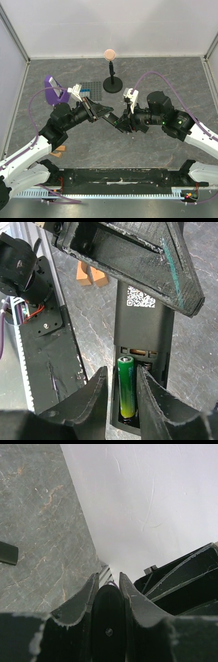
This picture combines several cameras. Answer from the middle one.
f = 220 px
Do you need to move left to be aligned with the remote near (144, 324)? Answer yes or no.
no
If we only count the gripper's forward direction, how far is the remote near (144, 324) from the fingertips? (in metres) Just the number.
0.015
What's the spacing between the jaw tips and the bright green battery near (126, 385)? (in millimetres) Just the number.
12
